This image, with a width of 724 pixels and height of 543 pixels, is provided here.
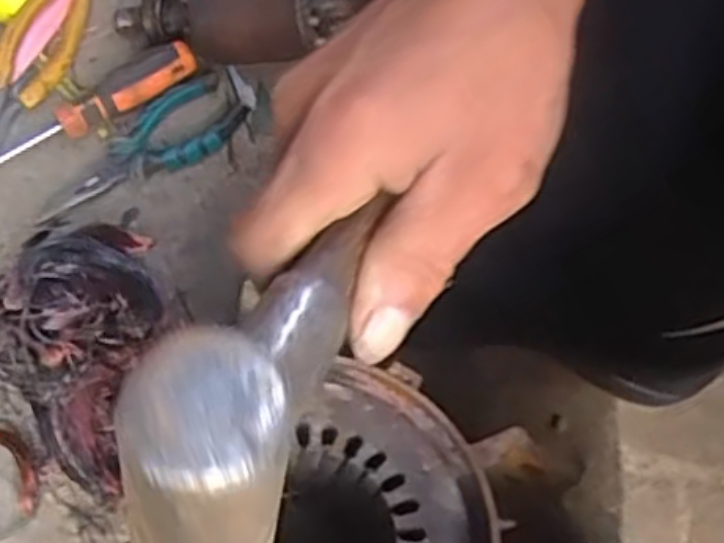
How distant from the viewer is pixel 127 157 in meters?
0.606

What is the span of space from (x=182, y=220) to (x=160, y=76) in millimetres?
106

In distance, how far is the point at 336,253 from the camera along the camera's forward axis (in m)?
0.264

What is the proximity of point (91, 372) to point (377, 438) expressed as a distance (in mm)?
205

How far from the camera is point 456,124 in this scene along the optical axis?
0.841 ft

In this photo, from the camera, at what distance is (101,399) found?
540 mm

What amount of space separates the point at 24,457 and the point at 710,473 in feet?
1.770

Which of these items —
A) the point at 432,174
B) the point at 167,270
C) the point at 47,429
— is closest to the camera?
the point at 432,174

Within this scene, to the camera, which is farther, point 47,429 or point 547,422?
point 547,422

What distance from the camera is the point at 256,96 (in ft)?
2.105

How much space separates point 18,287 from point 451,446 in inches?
10.93

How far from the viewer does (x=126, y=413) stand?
18.9cm

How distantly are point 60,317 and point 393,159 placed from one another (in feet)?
1.109

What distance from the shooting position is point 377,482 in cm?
42.7

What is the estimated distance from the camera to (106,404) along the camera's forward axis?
0.543 meters

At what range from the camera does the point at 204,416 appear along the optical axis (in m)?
0.193

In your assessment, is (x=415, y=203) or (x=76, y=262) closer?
(x=415, y=203)

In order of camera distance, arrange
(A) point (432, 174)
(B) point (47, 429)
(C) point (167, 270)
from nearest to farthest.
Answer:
(A) point (432, 174) < (B) point (47, 429) < (C) point (167, 270)

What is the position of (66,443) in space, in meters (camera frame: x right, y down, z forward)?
(-0.180, 0.106, 0.532)

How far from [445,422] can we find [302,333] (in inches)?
7.47

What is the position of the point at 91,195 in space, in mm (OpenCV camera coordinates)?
(-187, -52, 601)

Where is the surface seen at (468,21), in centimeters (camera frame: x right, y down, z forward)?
(3.0, -7.2, 26.2)
